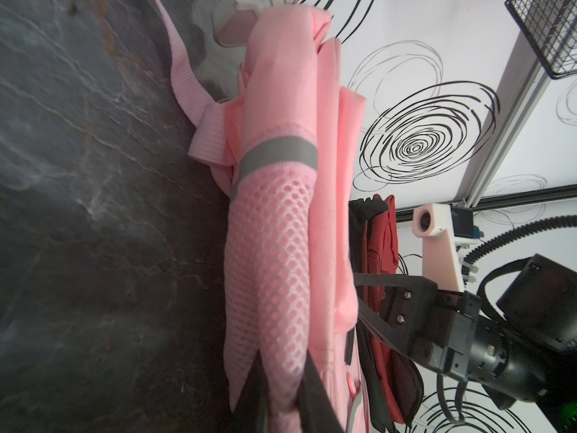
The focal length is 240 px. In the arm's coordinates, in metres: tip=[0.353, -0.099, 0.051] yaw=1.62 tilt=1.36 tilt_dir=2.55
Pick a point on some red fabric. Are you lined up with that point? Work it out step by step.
Red fabric: pixel (381, 247)
Spot straight below the gripper: (187, 353)
Error right in the image ≈ 0.353 m
Error up in the image ≈ 0.143 m
Image right, in the arm's axes = (cos(yaw), sin(yaw)) = (cos(1.62), sin(1.62)) = (-0.049, 0.999)
Image up, in the arm's axes = (-sin(yaw), cos(yaw)) = (-0.999, -0.049)
Move = error right · image right + error up · image up = 0.353 · (-0.049, 0.999) + 0.143 · (-0.999, -0.049) = (-0.160, 0.346) m
Target = tip + move = (0.353, -0.099) + (-0.160, 0.346) = (0.193, 0.247) m
Distance to move = √((-0.160)² + 0.346²) = 0.381 m
Lined up (within 0.02 m)? 0.381 ≥ 0.02, so no
